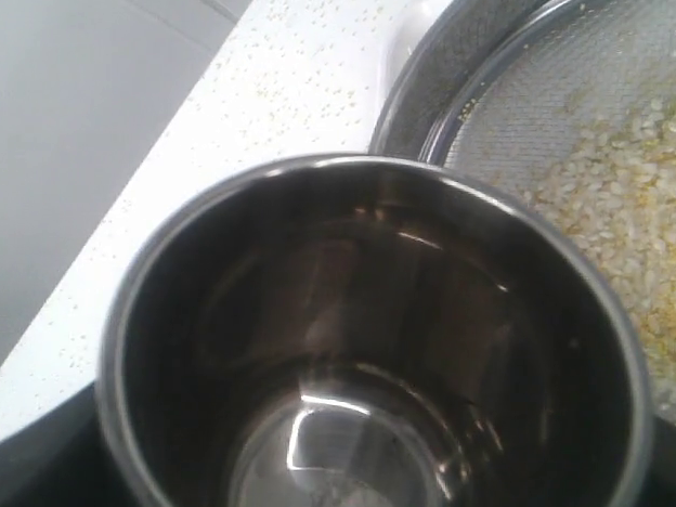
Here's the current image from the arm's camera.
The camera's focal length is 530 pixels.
- Let me know the depth of the surface at (624,174).
Options: 5cm | 11cm | 39cm | 20cm
- 20cm
- I'd like the distance from the camera to the surface at (191,116).
Options: 8cm | 17cm | 36cm | 4cm
- 36cm
- In this photo, does the surface at (220,135) lie less than 40cm from the point the shot was taken from?
Options: Yes | No
- Yes
- Is it the surface at (521,57) or the surface at (98,35) that's farther from the camera?
Options: the surface at (98,35) | the surface at (521,57)
- the surface at (98,35)
- Nearer to camera: the surface at (647,169), or the surface at (268,146)?
Options: the surface at (647,169) | the surface at (268,146)
- the surface at (647,169)
